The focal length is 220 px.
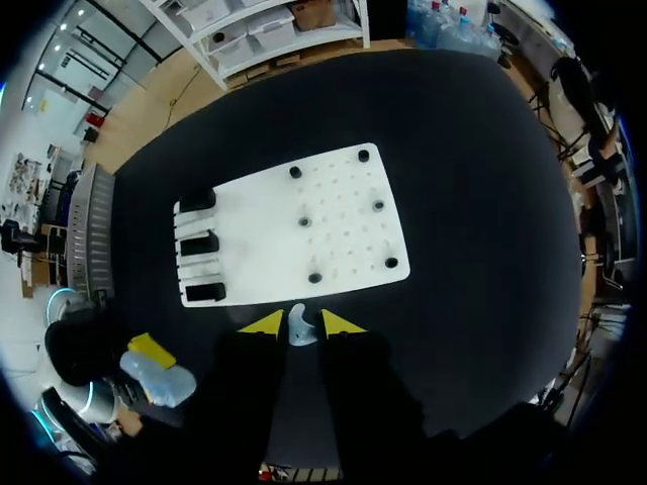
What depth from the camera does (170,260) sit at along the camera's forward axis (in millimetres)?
278

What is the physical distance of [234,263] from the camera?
0.247m

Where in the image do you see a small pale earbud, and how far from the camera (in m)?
(300, 325), 0.099 m

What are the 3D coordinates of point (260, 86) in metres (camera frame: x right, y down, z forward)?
(-0.083, -0.247, 0.283)

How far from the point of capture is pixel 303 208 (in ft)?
0.773

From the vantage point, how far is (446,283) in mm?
198

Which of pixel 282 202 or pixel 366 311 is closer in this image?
pixel 366 311

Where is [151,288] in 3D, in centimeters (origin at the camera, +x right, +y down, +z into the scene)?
(-27.3, 9.0, 28.4)

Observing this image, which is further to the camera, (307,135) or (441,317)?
(307,135)

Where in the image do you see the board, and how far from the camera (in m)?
[334, 227], 0.226 m

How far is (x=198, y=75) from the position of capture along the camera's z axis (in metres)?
1.430

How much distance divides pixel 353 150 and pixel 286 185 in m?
0.088

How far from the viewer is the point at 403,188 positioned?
21.8 cm

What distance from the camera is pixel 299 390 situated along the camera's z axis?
8.60 inches

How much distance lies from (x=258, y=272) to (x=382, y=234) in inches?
5.67

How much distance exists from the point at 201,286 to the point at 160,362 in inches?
4.91

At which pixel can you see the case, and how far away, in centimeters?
(167, 380), 9.4 centimeters

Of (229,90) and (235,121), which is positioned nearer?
(235,121)

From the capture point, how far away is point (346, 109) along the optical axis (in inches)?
9.56

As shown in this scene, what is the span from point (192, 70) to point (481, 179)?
2.569 meters
